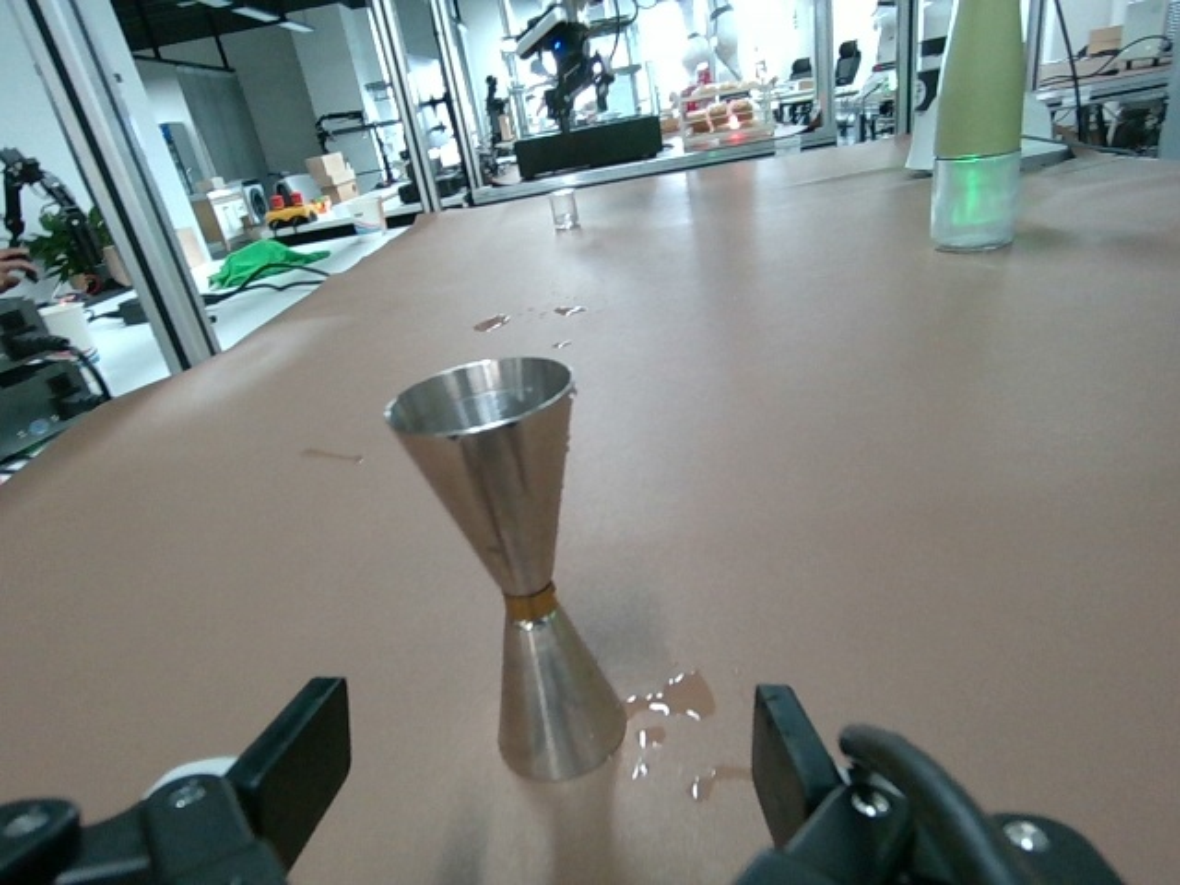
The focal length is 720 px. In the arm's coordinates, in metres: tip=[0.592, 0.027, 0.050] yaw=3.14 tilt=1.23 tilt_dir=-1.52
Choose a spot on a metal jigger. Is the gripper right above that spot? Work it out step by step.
Metal jigger: at (482, 428)
Where the gripper would land: (593, 868)
Offset right in the image ≈ -0.003 m
Offset up in the image ≈ 0.024 m
Image right, in the arm's axes = (cos(yaw), sin(yaw)) = (cos(3.14), sin(3.14)) = (-1.000, 0.002)
Image up, in the arm's axes = (-sin(yaw), cos(yaw)) = (-0.002, -1.000)
Move = offset right × image right + offset up × image up = -0.003 × (-1.000, 0.002) + 0.024 × (-0.002, -1.000) = (0.003, -0.024) m
Target = tip + move = (0.592, 0.027) + (0.003, -0.024) = (0.595, 0.003) m
Length of the move = √(0.003² + (-0.024)²) = 0.024 m
Lined up (within 0.02 m)? 0.024 ≥ 0.02, so no
